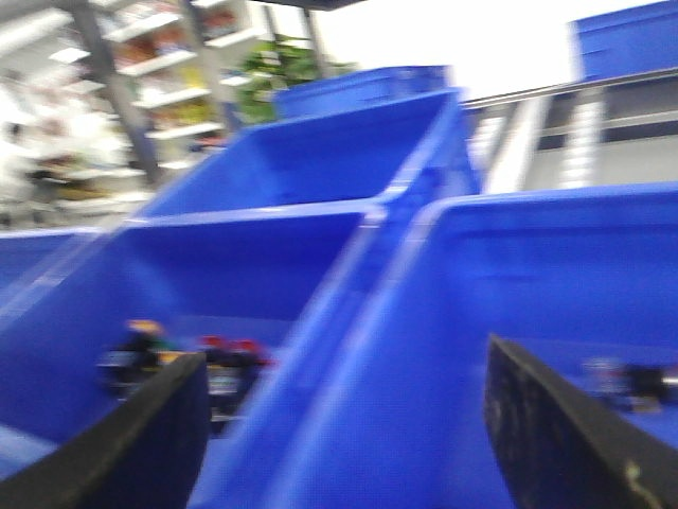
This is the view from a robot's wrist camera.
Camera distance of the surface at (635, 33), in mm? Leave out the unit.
1246
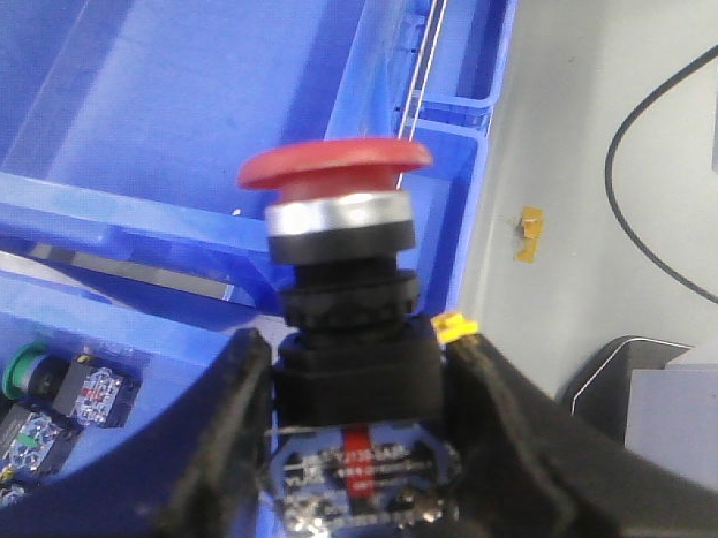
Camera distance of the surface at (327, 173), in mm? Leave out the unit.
103
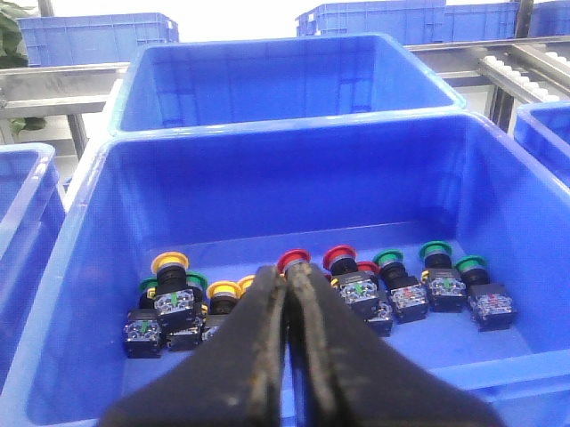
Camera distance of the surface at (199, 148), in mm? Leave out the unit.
484
